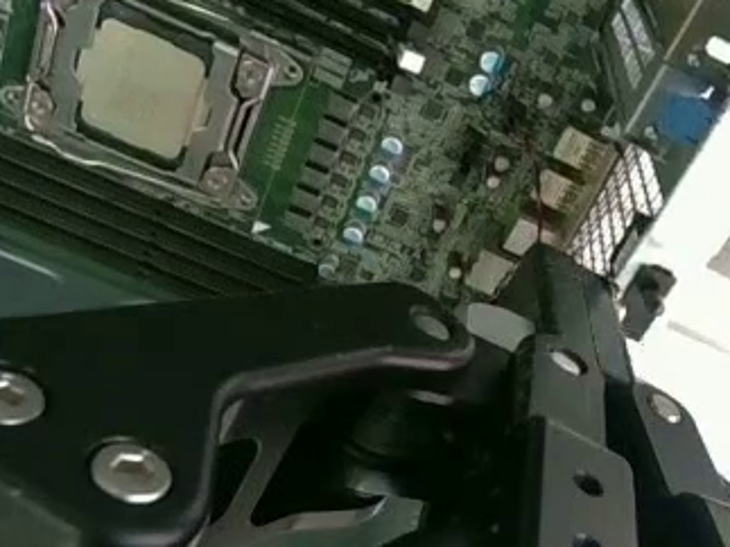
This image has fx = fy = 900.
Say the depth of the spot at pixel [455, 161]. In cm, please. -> About 35.2 cm.
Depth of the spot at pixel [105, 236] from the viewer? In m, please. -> The depth is 0.391 m.
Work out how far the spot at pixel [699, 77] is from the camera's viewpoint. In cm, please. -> The spot at pixel [699, 77] sits about 21.4 cm away.
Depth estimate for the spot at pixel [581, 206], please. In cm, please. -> Maybe 31.9 cm.
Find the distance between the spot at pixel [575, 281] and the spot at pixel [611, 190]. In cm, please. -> My estimate is 14.8 cm.
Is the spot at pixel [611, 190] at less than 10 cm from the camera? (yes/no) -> No
